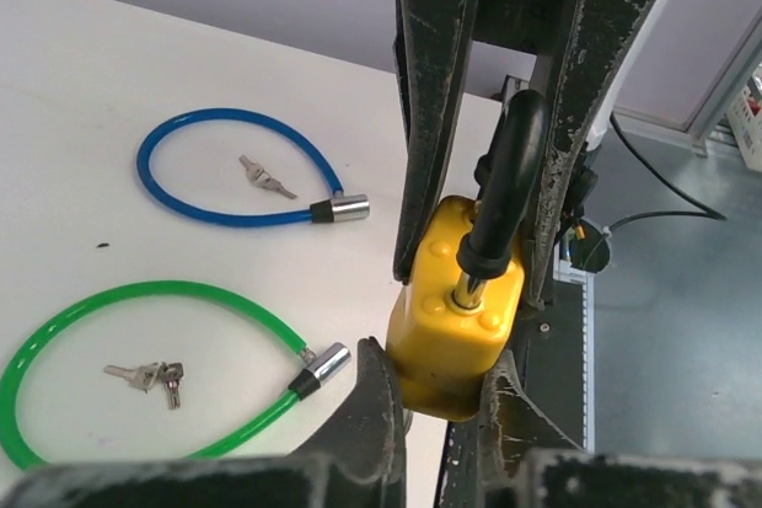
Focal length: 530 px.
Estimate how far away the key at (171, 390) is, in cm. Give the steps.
Physical size ~ 3.8 cm
Endpoints: (171, 364), (171, 408)
Size in pixels = 408 - 364 = 44 px
Depth = focal length * physical size / size in pixels = 530 * 3.8 / 44 = 45.8 cm
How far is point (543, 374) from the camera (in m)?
0.501
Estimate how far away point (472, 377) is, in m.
0.121
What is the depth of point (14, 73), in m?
0.608
